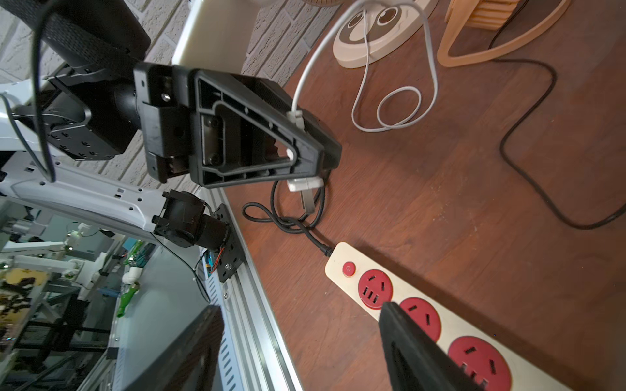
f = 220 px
Which way, left or right, should the power strip at x=490, y=363 be dragged across the image to reach the red button at x=349, y=266?
A: right
B: left
B
Can you tell whether the red button at x=349, y=266 is farther from the camera or closer to it than the power strip at x=490, y=363?
A: closer
B: farther
B
